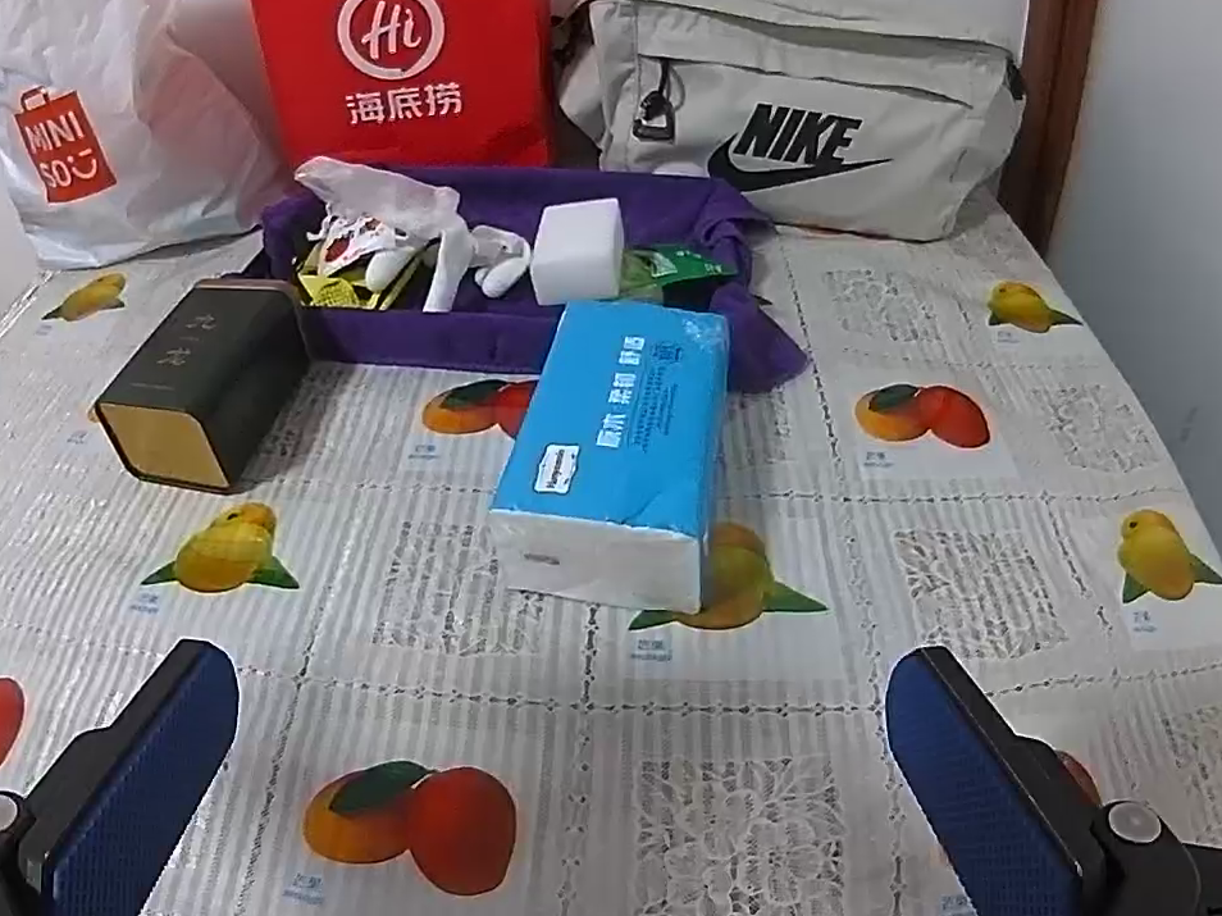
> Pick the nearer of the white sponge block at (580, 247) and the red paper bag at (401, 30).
I'd say the white sponge block.
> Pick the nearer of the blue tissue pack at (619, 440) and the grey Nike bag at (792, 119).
I'd say the blue tissue pack.
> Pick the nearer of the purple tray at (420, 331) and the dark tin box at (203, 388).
I'd say the dark tin box.
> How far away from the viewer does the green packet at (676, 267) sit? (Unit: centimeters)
I'd say 47.8 centimeters.
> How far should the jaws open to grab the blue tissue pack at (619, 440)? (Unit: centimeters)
Probably around 9.0 centimeters.
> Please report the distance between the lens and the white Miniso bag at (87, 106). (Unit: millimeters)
The depth is 493 millimeters.
